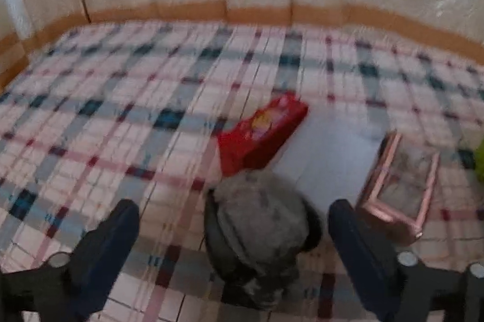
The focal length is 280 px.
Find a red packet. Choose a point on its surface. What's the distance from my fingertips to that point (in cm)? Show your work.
Where the fingertips would meet: at (232, 201), depth ~ 13.1 cm
Red packet: at (257, 139), depth ~ 15.3 cm
Forward = object depth - fingertip depth = 15.3 - 13.1 = 2.2 cm
Right of the fingertips ~ 1.4 cm
Down from the fingertips ~ -2.9 cm
Distance = sqrt(forward**2 + right**2 + down**2) = sqrt(2.2**2 + 1.4**2 + (-2.9)**2) = 3.9 cm
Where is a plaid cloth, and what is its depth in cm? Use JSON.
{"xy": [121, 112], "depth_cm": 22.4}
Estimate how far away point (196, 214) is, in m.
0.154
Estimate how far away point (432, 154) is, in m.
0.153
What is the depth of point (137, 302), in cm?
11.6
